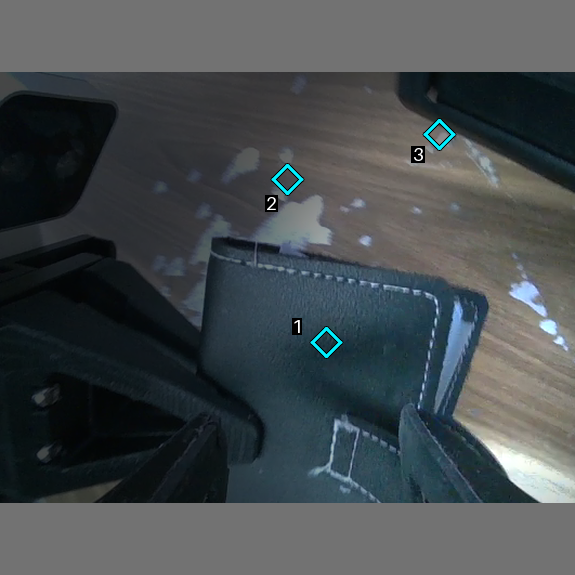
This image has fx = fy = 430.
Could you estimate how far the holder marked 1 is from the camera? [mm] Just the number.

106

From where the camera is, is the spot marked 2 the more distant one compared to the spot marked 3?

yes

